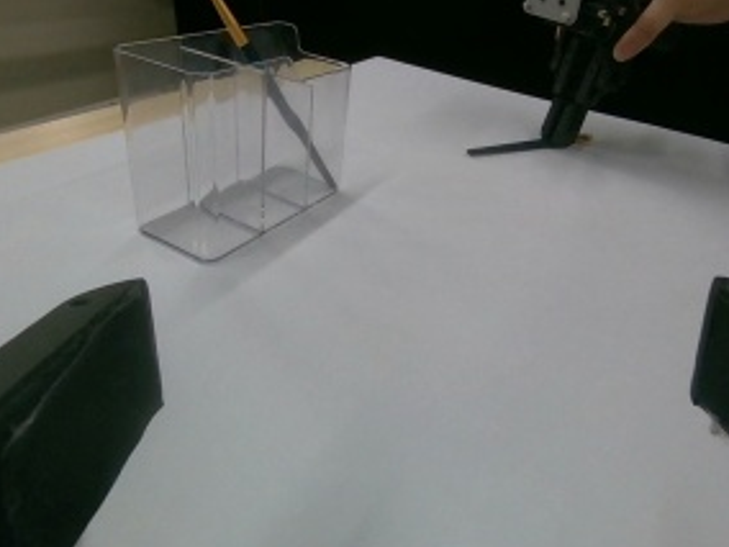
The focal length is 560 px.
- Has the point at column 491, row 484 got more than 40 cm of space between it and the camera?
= Nope
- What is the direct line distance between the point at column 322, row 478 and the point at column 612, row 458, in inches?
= 4.5
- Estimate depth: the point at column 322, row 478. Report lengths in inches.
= 7.8
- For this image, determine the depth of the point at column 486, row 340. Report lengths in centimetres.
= 27.1
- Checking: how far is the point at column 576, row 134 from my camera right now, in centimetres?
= 49.5
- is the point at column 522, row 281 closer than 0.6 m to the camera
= Yep
